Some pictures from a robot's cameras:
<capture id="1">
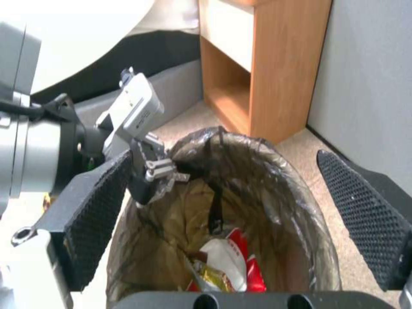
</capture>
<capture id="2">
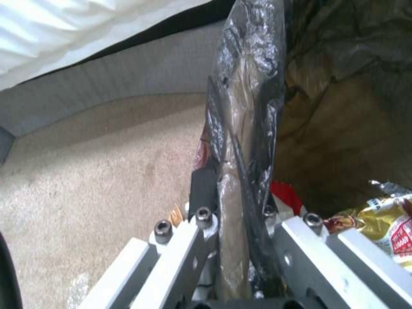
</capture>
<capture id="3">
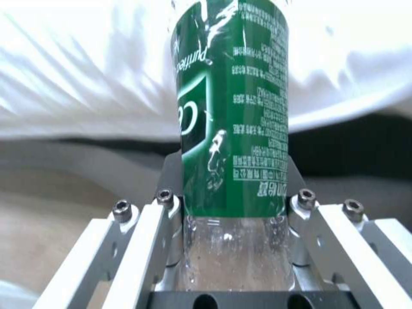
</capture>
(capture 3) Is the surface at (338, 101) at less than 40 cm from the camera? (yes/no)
yes
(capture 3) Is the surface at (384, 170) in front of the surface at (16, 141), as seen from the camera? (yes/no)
yes
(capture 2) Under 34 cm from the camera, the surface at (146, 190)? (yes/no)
no
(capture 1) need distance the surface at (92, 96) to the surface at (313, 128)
Roughly 93.5 cm.
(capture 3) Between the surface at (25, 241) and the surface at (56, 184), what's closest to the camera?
The surface at (25, 241) is nearer.
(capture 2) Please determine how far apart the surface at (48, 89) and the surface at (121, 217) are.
Best guess: 37.6 cm.
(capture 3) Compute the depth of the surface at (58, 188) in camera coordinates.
The depth is 76.7 cm.
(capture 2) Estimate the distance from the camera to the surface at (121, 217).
Somewhere near 56.9 cm.
